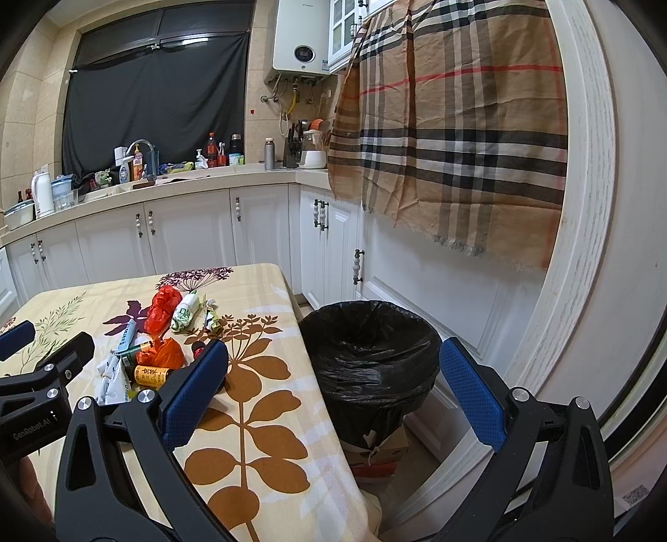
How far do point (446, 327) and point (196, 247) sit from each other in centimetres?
113.1

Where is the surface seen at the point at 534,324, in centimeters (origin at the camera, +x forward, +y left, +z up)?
(17.8, -18.1, -5.1)

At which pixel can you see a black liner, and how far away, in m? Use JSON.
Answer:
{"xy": [370, 359], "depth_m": 0.517}

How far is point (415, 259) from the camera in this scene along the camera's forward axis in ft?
1.94

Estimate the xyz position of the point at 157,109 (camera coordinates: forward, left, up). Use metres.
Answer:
(1.184, 1.209, 1.083)

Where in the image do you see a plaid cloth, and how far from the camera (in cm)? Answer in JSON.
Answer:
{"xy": [455, 125], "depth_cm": 34.5}

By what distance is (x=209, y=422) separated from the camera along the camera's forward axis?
193mm

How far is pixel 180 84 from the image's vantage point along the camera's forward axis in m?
1.19

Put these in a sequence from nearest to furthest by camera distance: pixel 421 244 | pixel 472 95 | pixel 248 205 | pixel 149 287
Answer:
1. pixel 472 95
2. pixel 149 287
3. pixel 421 244
4. pixel 248 205

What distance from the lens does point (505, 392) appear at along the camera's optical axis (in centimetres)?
6.6

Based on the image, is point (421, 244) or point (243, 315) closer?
point (243, 315)

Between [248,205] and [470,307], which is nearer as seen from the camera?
[470,307]

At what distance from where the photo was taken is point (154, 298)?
333 mm

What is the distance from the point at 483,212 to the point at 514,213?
0.06m

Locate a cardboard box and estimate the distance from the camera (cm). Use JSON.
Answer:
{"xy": [382, 452], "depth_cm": 47.4}

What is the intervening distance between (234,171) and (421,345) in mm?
1568

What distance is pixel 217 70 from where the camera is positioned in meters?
1.25

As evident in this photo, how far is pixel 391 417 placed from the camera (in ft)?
1.12

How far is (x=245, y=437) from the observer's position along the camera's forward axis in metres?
0.18

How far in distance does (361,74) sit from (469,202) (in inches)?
18.55
